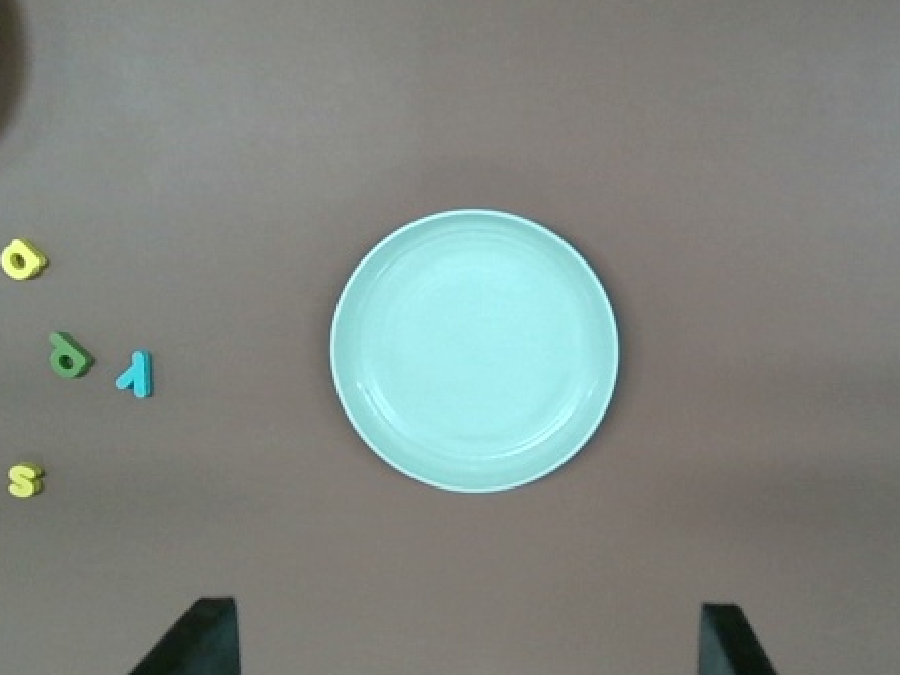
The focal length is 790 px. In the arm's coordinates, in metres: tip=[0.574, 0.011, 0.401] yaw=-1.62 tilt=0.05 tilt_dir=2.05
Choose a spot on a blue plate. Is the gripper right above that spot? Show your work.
Blue plate: pixel (475, 331)
Where the gripper would land: (529, 342)
Offset right in the picture ~ -0.038 m
Offset up in the picture ~ 0.007 m
Picture right, in the arm's axes = (cos(yaw), sin(yaw)) = (cos(-1.62), sin(-1.62)) = (-0.049, -0.999)
Picture up, in the arm's axes = (-sin(yaw), cos(yaw)) = (0.999, -0.049)
Move = offset right * picture right + offset up * picture up = -0.038 * (-0.049, -0.999) + 0.007 * (0.999, -0.049) = (0.009, 0.038) m
Target = tip + move = (0.574, 0.011) + (0.009, 0.038) = (0.583, 0.049) m
Distance to move = sqrt(0.009**2 + 0.038**2) = 0.039 m
Lined up (within 0.02 m)? 0.039 >= 0.02, so no
